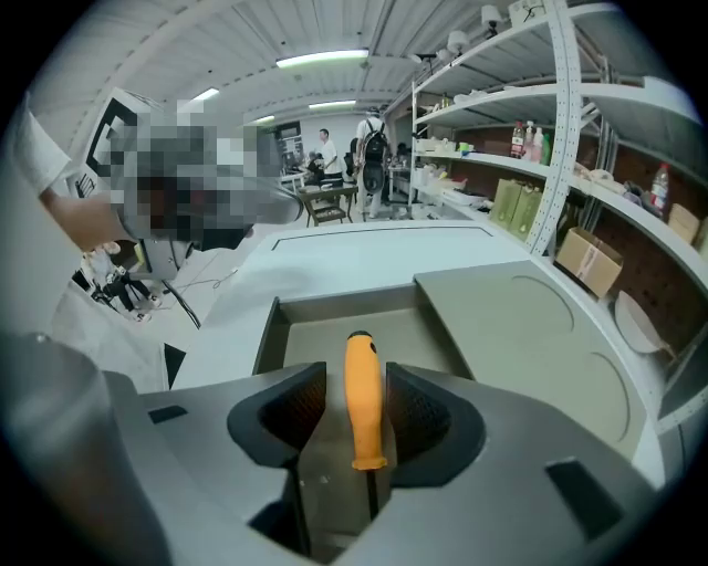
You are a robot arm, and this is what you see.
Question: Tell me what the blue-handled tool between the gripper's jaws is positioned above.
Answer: The tool's handle is orange, not blue, and it is above a recessed grey tray.

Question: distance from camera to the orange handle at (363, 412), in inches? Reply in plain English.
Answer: About 3.5 inches from the camera.

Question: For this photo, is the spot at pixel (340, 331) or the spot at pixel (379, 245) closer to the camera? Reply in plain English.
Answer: The nearer one is the spot at pixel (340, 331).

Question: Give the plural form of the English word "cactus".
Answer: Cacti (or cactuses)

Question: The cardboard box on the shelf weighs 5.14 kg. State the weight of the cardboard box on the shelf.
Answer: 5.14 kg

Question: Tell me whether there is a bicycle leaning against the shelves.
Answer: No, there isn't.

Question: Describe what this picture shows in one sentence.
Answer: A fisheye view from a gripper shows its dark jaws around an orange-handled tool above a recessed tray on a white surface, with cluttered shelves on the right and people in the room behind.

